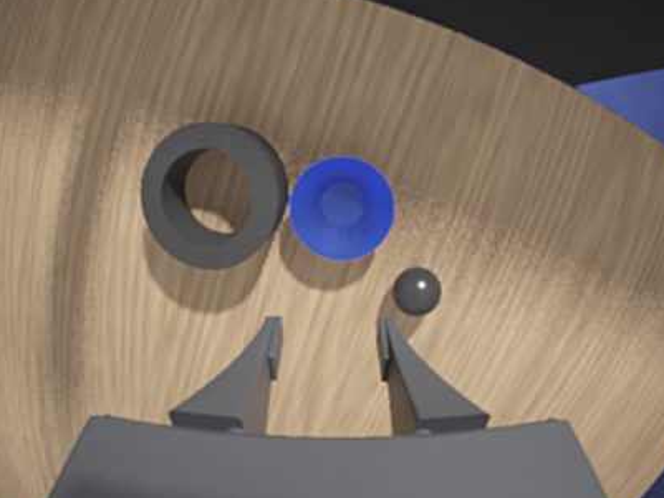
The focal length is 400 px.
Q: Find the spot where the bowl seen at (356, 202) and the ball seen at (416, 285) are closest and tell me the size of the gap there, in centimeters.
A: 3 cm
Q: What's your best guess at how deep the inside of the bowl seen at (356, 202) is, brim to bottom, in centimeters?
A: 3 cm
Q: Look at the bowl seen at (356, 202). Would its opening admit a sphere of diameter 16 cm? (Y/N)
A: N
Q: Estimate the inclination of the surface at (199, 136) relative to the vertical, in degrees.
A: 90°
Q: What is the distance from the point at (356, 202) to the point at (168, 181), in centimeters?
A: 16 cm
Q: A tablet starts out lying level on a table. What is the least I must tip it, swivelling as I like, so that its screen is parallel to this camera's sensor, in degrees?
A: 16°
